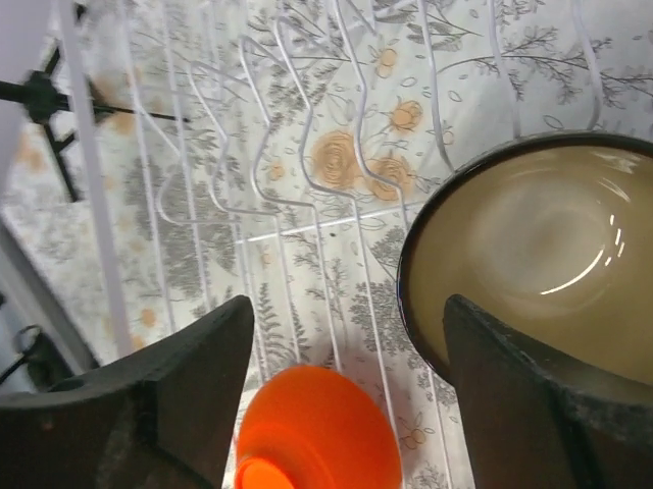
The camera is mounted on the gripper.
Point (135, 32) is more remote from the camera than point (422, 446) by 12 centimeters.
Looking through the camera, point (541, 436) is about 7 centimeters away.
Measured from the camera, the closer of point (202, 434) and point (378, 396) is point (202, 434).
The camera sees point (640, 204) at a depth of 14 centimeters.
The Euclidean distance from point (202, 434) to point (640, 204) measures 15 centimeters.
